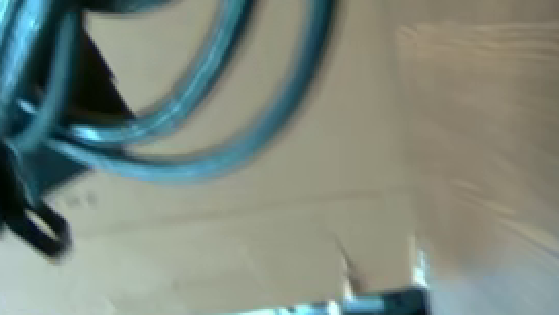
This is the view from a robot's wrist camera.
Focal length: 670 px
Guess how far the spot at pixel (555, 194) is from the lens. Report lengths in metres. 0.479 metres
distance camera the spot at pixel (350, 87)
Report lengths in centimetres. 91.7 centimetres
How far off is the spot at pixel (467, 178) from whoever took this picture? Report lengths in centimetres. 68.1 centimetres
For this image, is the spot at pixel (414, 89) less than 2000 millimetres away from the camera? yes
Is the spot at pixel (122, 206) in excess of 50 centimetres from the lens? yes
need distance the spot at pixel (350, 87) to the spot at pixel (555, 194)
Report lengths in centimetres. 46.7 centimetres
